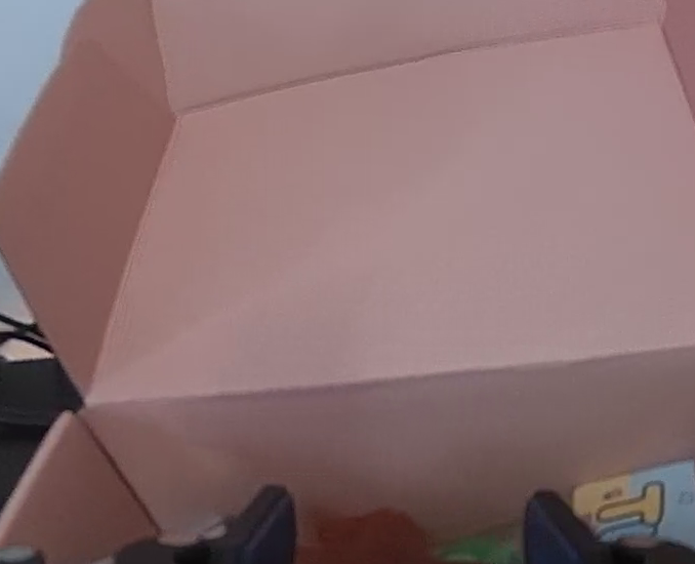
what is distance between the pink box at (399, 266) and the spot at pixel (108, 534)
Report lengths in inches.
4.1 in
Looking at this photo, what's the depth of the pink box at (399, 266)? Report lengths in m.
0.181 m
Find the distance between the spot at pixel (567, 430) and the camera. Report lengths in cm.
15.9 cm
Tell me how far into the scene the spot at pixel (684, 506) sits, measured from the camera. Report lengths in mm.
146 mm
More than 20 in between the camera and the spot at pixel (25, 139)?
nope
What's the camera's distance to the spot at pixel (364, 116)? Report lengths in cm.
21.7 cm
